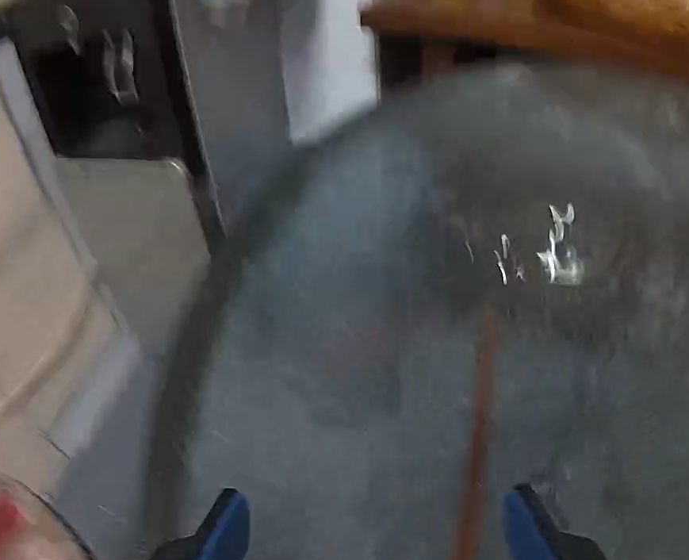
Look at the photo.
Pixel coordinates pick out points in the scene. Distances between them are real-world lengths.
how far between the spot at pixel (105,321) and the spot at pixel (580,150)

954 millimeters

Which is at less depth: the spot at pixel (652,162) or the spot at pixel (105,321)?

the spot at pixel (652,162)

I want to know how far the spot at pixel (243,101) is from the camera.

713 millimeters

Taking depth into account, what's the distance between the spot at pixel (522,439) and the spot at pixel (243,101)?

689 millimeters

Find the depth of the spot at pixel (400,221).

239 millimeters

I want to know how far the spot at pixel (580,150) is from the camera.

287 millimeters

